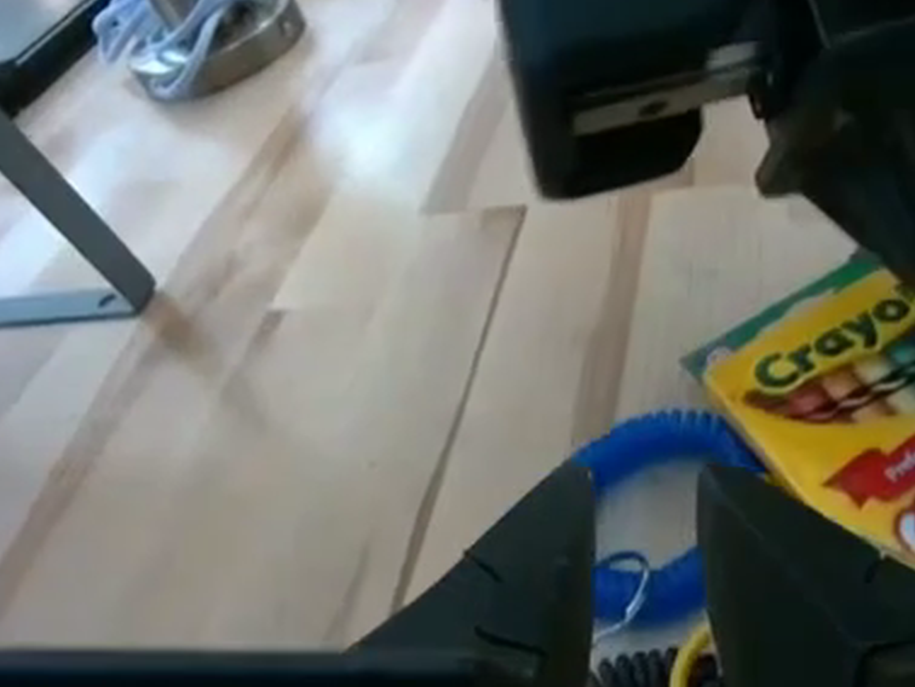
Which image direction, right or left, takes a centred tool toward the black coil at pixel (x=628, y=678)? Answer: right
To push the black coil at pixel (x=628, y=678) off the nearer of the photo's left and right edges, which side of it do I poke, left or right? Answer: left
